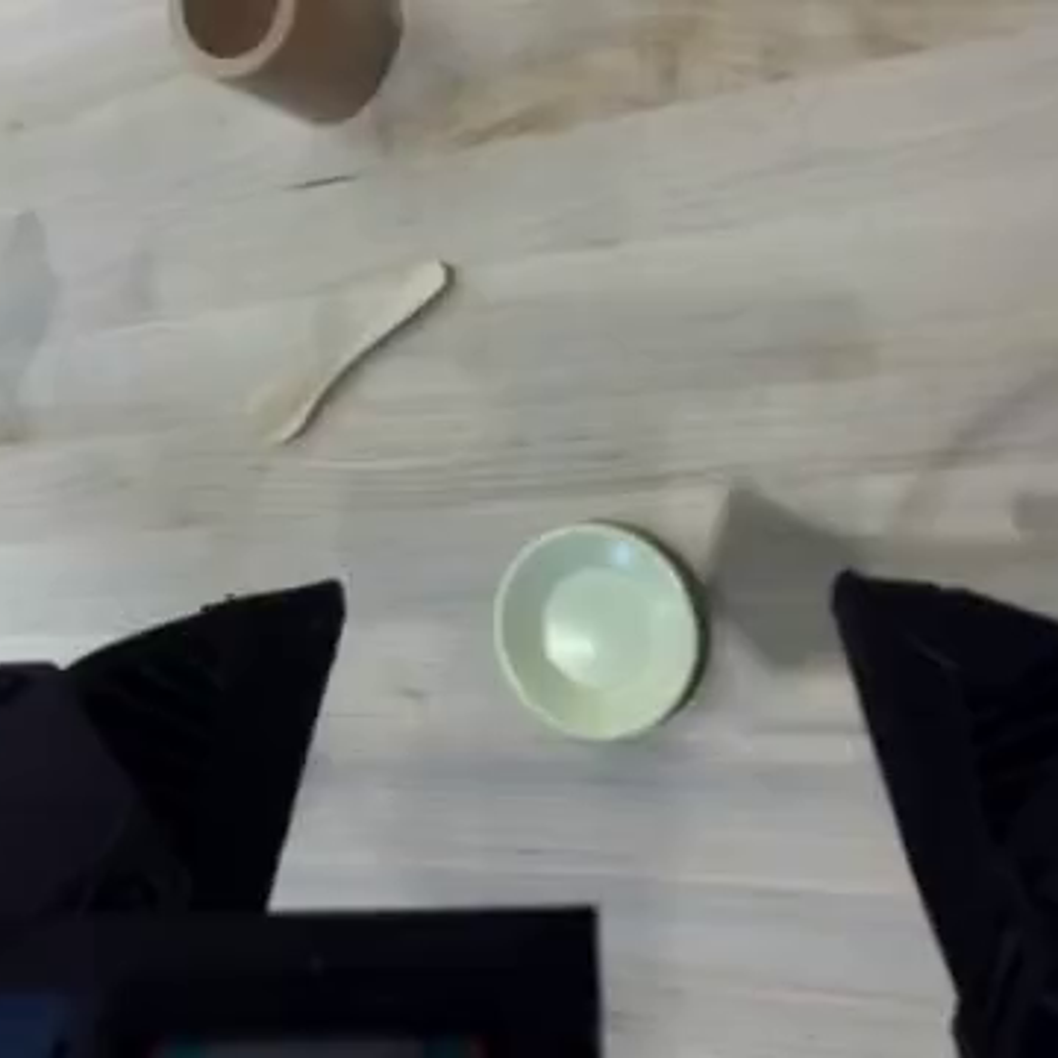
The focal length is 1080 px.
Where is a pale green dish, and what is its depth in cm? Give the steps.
Pixel: (601, 624)
Edge pixels: (599, 521), (599, 739)
Size in pixels = 739 - 521 = 218 px
True size ~ 8.0 cm
Depth = focal length * true size / size in pixels = 1080 * 8.0 / 218 = 39.6 cm
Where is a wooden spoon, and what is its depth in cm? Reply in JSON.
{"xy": [348, 336], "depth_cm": 43.6}
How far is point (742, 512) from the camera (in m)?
0.379
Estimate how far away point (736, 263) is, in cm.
37.5
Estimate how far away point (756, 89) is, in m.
0.370
